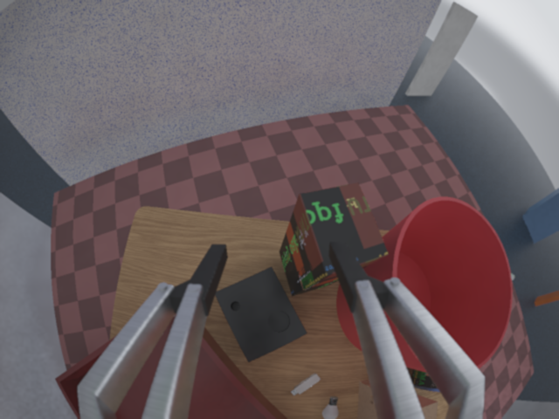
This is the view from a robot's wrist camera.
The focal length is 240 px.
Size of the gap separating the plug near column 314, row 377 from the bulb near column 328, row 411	30 mm
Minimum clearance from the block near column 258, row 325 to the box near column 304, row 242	9 mm
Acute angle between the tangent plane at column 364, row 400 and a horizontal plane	90 deg
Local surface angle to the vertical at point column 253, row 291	90 deg
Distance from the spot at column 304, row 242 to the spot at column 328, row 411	246 mm
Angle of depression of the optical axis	64 deg
